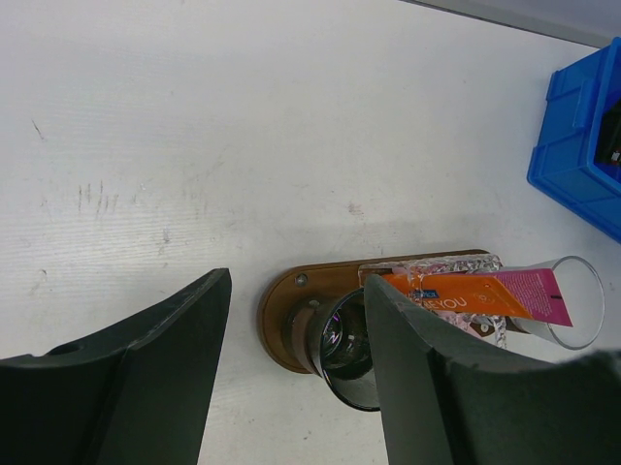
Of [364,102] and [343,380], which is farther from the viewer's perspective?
[364,102]

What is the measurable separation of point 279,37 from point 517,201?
36.8 centimetres

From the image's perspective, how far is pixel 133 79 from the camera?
339 millimetres

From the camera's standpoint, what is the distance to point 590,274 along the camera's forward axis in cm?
34.9

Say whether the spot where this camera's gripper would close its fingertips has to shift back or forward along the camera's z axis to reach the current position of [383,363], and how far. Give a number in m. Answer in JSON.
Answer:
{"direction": "back", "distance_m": 0.039}

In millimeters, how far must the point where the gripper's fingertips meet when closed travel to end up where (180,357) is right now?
61

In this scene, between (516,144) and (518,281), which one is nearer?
(518,281)

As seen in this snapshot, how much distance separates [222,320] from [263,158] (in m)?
0.26

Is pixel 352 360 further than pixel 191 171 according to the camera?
No

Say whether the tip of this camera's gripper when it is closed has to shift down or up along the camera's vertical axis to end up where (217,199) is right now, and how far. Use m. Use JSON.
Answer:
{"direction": "up", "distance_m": 0.053}

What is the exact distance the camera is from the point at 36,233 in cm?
30.2

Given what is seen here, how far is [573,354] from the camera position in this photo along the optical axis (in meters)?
0.53

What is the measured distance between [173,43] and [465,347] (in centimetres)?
38.0

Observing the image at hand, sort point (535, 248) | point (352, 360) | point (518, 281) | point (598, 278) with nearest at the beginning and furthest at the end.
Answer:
point (518, 281) → point (352, 360) → point (598, 278) → point (535, 248)

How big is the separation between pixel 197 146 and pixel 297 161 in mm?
100

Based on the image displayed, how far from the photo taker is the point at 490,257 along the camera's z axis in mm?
340

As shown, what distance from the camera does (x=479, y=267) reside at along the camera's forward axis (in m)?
0.33

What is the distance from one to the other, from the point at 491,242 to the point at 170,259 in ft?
1.27

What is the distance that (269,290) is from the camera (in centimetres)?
34.3

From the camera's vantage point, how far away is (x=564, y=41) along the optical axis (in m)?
0.58

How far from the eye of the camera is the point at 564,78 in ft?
1.75

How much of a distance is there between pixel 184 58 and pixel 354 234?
24.1 centimetres

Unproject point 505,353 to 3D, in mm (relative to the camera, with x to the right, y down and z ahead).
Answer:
(39, 23, 74)

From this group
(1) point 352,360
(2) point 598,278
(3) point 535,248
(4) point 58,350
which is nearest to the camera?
(4) point 58,350

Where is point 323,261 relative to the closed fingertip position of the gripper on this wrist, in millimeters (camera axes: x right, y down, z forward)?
(21, 8, 245)

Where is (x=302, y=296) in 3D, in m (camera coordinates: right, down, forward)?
(-0.006, 0.056, 0.353)

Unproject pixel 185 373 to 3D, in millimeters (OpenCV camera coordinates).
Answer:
(-33, 36, 101)
